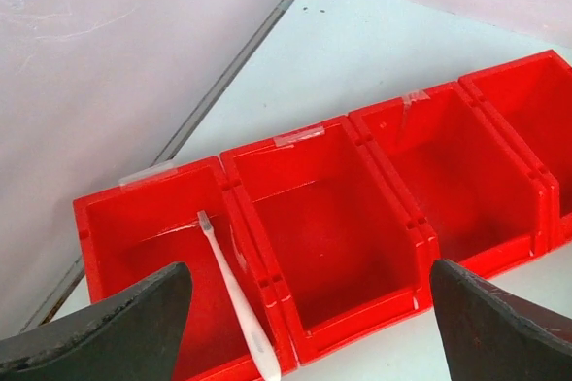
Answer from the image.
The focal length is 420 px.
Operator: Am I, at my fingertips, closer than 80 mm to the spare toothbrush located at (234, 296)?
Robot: No
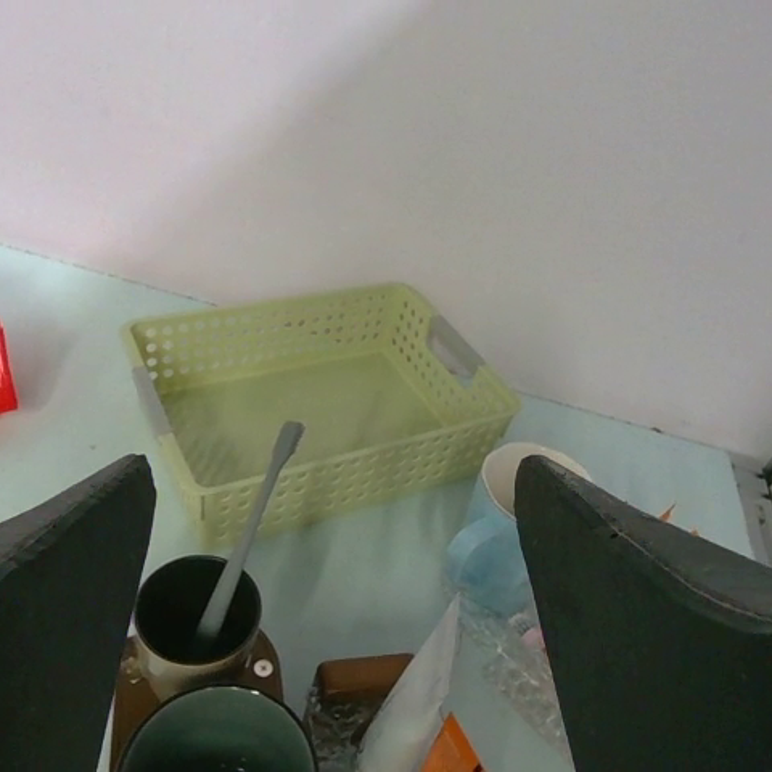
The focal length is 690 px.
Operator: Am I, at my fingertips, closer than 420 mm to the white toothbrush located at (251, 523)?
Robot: Yes
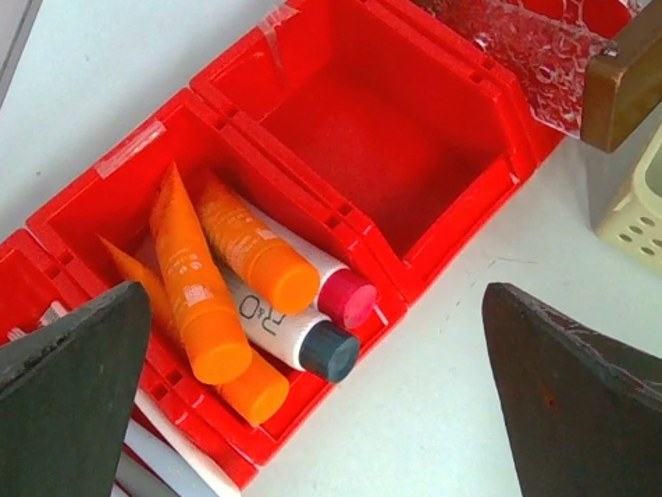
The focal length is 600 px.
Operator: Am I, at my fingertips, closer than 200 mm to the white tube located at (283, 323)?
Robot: Yes
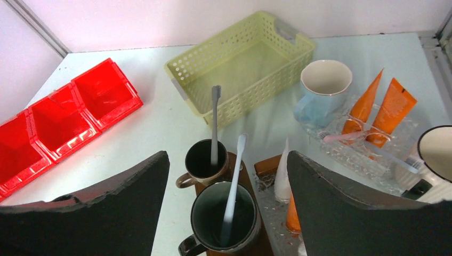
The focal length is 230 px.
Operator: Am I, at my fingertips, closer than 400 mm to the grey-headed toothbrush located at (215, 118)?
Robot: Yes
